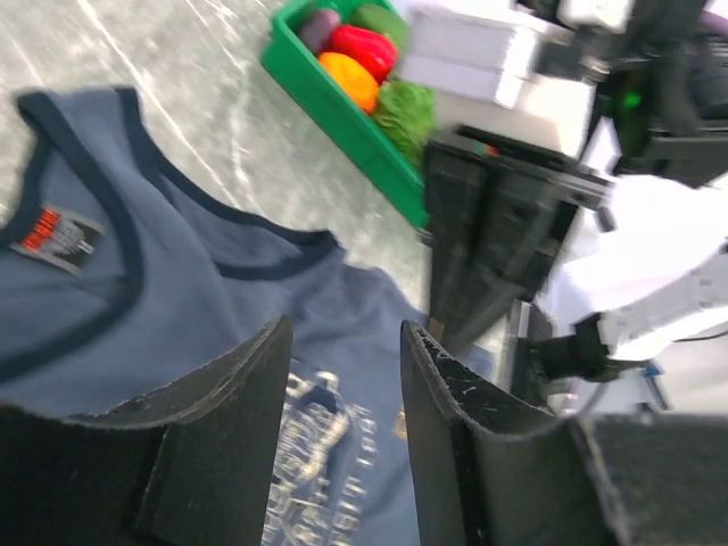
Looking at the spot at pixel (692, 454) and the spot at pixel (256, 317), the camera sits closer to the spot at pixel (692, 454).
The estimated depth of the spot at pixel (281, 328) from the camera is 13.3 cm.
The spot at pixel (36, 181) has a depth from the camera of 30.9 cm.
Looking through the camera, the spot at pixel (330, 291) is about 42.7 cm away.
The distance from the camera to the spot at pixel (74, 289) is 30.2 cm.
